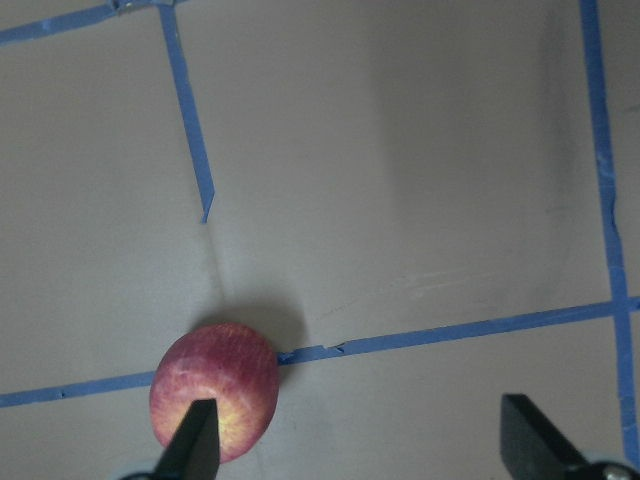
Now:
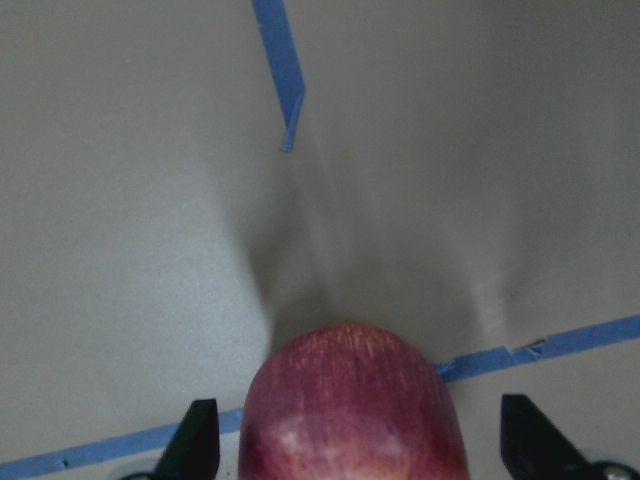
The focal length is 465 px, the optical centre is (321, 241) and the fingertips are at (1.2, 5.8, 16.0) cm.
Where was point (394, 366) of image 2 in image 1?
[238, 342]
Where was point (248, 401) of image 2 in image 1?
[164, 355]
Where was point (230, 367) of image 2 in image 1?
[164, 342]
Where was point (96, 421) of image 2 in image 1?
[83, 370]
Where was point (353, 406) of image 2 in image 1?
[206, 355]
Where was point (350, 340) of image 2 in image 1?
[223, 328]
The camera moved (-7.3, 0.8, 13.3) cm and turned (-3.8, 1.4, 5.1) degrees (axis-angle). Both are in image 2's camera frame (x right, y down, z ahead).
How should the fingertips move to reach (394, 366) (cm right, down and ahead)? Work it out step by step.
Same point in image 1: (238, 342)
Lens distortion: small
With the camera's turn undone = (238, 342) rotated by (3.8, -1.4, -5.1) degrees = (235, 318)
Parallax in x = 235 − 394 = -159 px
Pixels from centre = 235 − 321 = -86 px
Depth = (focal length × move right − pixels from centre × move ahead) ÷ parallax = (465 × (-7.3) − (-86) × 13.3) ÷ (-159) = (-3394.5 − (-1143.8)) ÷ (-159) = -2250.7 ÷ (-159) = 14.2 cm
Right of the camera = (x − centre x) × depth ÷ focal length = (394 − 321) × 14.2 ÷ 465 = 2.2 cm
Down from the camera = (y − centre y) × depth ÷ focal length = (366 − 241) × 14.2 ÷ 465 = 3.8 cm
Offset = (right, down, depth) − fingertips = (2.2, 3.8, 14.2) − (1.2, 5.8, 16.0) = (1.0, -2.0, -1.8) cm
Is that point where the fingertips would close? no
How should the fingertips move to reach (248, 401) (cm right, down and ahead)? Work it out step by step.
Same point in image 1: (164, 355)
Lens distortion: small
With the camera's turn undone = (164, 355) rotated by (3.8, -1.4, -5.1) degrees = (163, 337)
Parallax in x = 163 − 248 = -85 px
Pixels from centre = 163 − 321 = -158 px
Depth = (focal length × move right − pixels from centre × move ahead) ÷ parallax = (465 × (-7.3) − (-158) × 13.3) ÷ (-85) = (-3394.5 − (-2101.4)) ÷ (-85) = -1293.1 ÷ (-85) = 15.2 cm
Right of the camera = (x − centre x) × depth ÷ focal length = (248 − 321) × 15.2 ÷ 465 = -2.4 cm
Down from the camera = (y − centre y) × depth ÷ focal length = (401 − 241) × 15.2 ÷ 465 = 5.2 cm
Offset = (right, down, depth) − fingertips = (-2.4, 5.2, 15.2) − (1.2, 5.8, 16.0) = (-3.6, -0.6, -0.8) cm
Is that point where the fingertips would close? maybe
